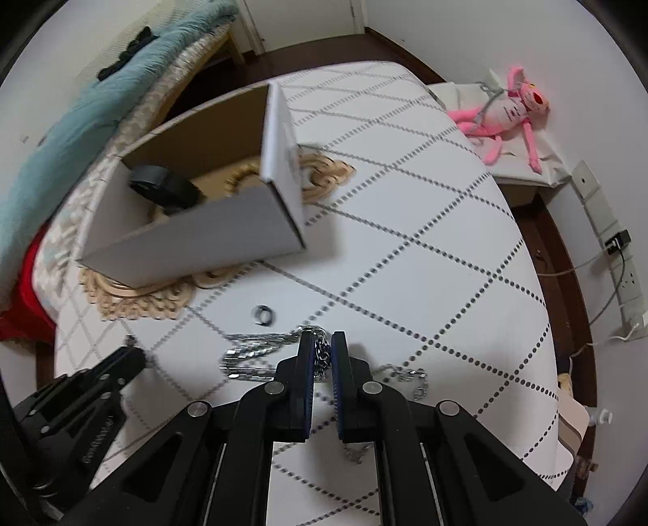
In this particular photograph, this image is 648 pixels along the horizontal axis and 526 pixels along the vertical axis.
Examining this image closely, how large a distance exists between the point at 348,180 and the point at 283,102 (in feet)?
0.268

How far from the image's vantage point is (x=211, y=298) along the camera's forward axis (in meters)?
0.171

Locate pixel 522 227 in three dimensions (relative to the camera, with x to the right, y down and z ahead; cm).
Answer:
(60.3, -14.4, 56.6)

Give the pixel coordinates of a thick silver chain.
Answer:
(259, 344)

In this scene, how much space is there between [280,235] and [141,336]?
0.155m

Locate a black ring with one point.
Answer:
[263,314]

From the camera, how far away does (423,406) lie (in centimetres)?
6.8

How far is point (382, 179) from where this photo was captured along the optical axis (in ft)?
0.591

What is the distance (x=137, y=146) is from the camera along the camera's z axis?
16.6 centimetres

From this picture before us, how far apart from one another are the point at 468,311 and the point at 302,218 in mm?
128

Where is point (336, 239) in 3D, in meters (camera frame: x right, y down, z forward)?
(0.010, -0.024, 0.169)

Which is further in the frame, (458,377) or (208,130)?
(208,130)

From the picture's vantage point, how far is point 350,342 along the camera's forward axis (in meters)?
0.144

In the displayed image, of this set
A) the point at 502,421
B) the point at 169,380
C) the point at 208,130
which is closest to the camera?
the point at 502,421

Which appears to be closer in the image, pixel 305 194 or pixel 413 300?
pixel 413 300

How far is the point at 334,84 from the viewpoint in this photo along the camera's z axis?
0.819ft

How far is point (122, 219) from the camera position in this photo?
178 mm

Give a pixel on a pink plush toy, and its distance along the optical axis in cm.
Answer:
(506, 109), 40.7 cm

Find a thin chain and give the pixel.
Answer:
(409,376)

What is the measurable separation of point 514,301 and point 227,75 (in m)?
2.130

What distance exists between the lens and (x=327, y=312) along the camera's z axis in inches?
5.99
